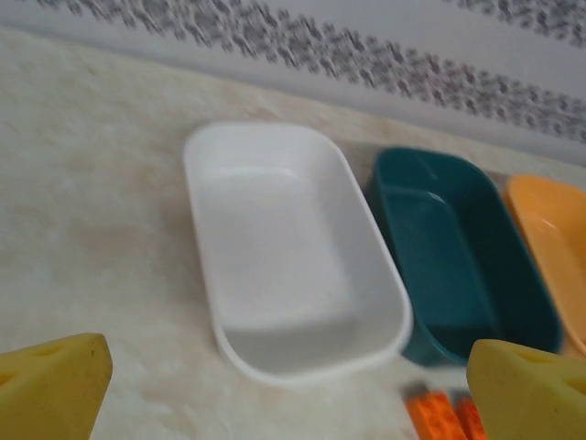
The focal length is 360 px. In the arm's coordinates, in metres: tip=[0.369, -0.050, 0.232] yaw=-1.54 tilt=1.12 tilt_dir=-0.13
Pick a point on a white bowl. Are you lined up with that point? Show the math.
White bowl: at (308, 297)
Spot straight below the gripper: (194, 438)
Gap right in the picture ≈ 0.089 m
Gap up in the picture ≈ 0.121 m
Picture right, in the arm's axes = (cos(yaw), sin(yaw)) = (cos(-1.54), sin(-1.54)) = (0.031, -1.000)
Picture up, in the arm's axes = (-sin(yaw), cos(yaw)) = (1.000, 0.031)
Move = gap right × picture right + gap up × picture up = 0.089 × (0.031, -1.000) + 0.121 × (1.000, 0.031) = (0.124, -0.085) m
Goal = tip + move = (0.369, -0.050) + (0.124, -0.085) = (0.493, -0.135) m
Distance to move = √(0.124² + (-0.085)²) = 0.150 m
Lined up (within 0.02 m)? 0.150 ≥ 0.02, so no
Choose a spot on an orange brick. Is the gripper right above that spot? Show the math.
Orange brick: at (436, 422)
Spot straight below the gripper: (194, 438)
Gap right in the picture ≈ 0.197 m
Gap up in the picture ≈ 0.017 m
Picture right, in the arm's axes = (cos(yaw), sin(yaw)) = (cos(-1.54), sin(-1.54)) = (0.031, -1.000)
Picture up, in the arm's axes = (-sin(yaw), cos(yaw)) = (1.000, 0.031)
Move = gap right × picture right + gap up × picture up = 0.197 × (0.031, -1.000) + 0.017 × (1.000, 0.031) = (0.023, -0.196) m
Goal = tip + move = (0.369, -0.050) + (0.023, -0.196) = (0.392, -0.246) m
Distance to move = √(0.023² + (-0.196)²) = 0.197 m
Lined up (within 0.02 m)? 0.197 ≥ 0.02, so no
